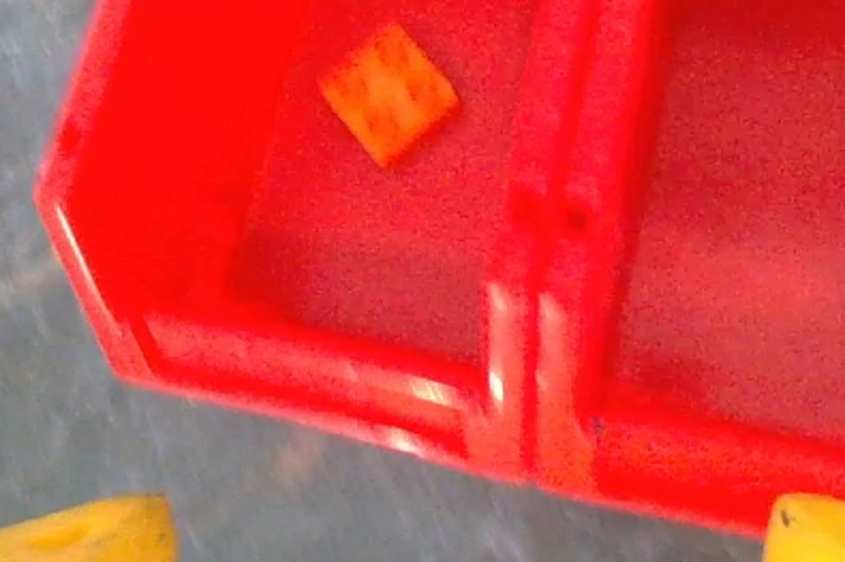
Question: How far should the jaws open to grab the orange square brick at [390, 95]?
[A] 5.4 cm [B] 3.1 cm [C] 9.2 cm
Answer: [B]

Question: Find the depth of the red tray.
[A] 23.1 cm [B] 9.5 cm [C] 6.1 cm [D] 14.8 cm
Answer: [A]

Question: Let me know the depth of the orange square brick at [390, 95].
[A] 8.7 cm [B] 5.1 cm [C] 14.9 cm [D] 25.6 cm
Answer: [D]

